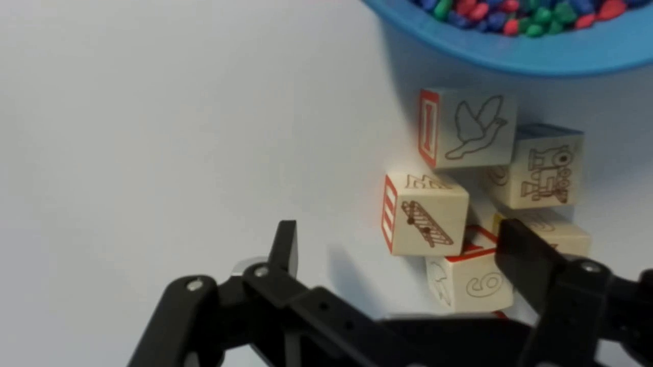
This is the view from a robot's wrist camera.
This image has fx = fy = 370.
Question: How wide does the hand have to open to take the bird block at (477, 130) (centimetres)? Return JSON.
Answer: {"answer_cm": 3.8}

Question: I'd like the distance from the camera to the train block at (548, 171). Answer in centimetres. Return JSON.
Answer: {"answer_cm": 15.1}

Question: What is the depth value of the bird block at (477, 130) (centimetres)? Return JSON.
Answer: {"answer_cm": 14.4}

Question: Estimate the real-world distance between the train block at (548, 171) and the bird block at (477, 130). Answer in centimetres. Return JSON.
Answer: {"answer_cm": 3.5}

